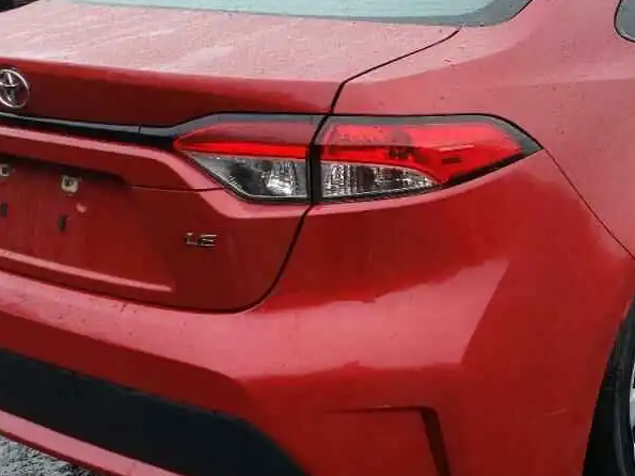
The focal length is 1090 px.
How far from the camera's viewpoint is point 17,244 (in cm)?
251

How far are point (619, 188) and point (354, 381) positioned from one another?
0.80 m

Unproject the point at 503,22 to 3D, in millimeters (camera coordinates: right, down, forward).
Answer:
(412, -479, 2401)

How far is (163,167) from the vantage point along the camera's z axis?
7.16 feet

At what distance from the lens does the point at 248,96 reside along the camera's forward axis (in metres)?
2.12

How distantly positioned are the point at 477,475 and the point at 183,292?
71 centimetres

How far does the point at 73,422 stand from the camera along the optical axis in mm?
2424

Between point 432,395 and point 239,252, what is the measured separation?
0.47 m

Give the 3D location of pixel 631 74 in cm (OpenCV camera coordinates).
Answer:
(75, -40, 257)

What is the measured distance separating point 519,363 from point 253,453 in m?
0.57

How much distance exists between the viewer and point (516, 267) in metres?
2.19

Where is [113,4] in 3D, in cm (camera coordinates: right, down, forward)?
(-53, -61, 296)

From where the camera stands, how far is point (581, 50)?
2.47 metres

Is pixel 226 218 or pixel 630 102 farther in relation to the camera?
pixel 630 102

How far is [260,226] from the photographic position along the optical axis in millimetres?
2118

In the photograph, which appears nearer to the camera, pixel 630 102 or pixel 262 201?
pixel 262 201

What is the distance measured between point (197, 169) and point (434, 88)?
0.49 metres

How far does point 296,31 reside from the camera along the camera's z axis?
2.43 metres

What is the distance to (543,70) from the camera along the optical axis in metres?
2.35

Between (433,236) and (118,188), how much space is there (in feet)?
2.15
